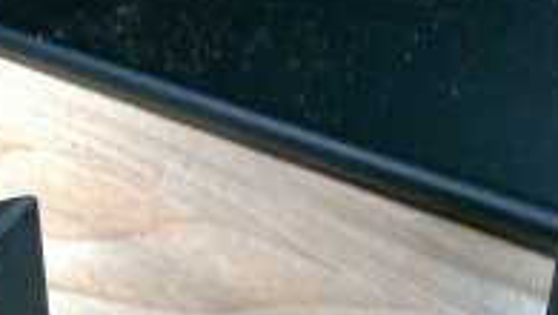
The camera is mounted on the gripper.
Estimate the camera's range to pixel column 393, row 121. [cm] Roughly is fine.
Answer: 13 centimetres
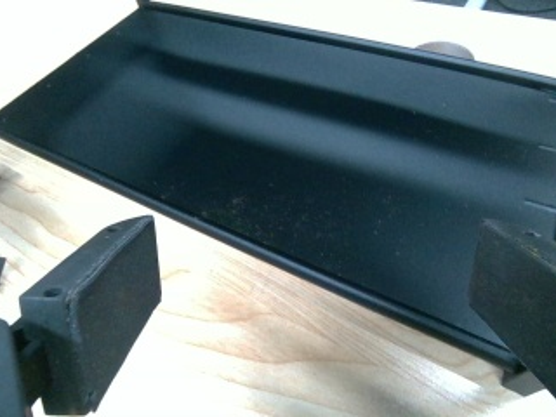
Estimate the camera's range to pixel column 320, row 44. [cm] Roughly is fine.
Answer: 27 centimetres
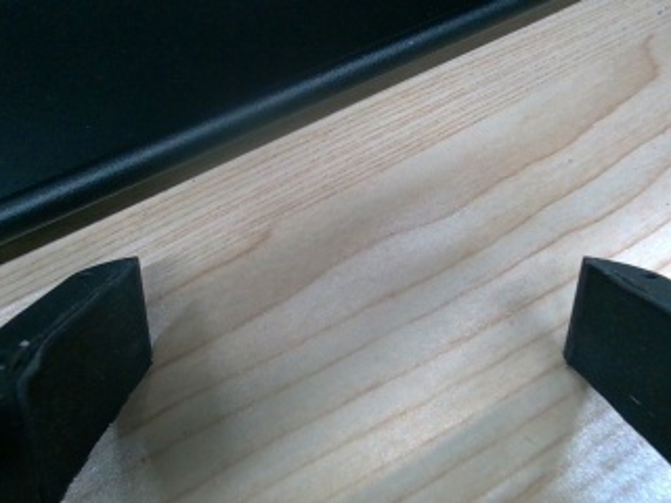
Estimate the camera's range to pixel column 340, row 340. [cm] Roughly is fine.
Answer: 11 centimetres
